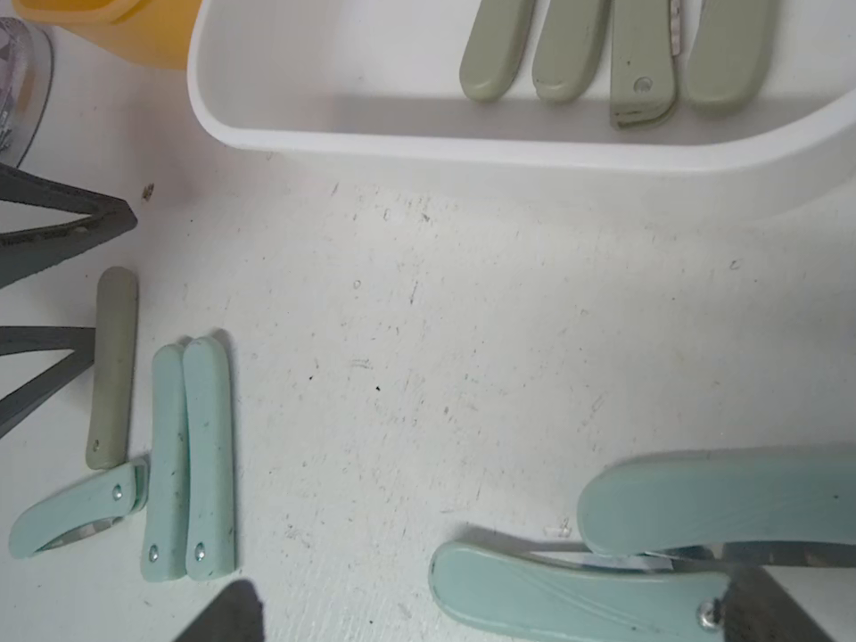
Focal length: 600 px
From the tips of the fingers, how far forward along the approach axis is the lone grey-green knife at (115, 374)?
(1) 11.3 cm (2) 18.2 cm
(2)
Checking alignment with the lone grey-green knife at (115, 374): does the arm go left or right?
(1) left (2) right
(1)
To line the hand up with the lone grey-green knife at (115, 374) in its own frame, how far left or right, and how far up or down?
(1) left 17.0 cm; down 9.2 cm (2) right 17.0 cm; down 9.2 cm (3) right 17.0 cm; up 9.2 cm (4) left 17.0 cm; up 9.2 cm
(1)
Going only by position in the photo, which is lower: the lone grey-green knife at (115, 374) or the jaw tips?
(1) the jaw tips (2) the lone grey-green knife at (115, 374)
(1)
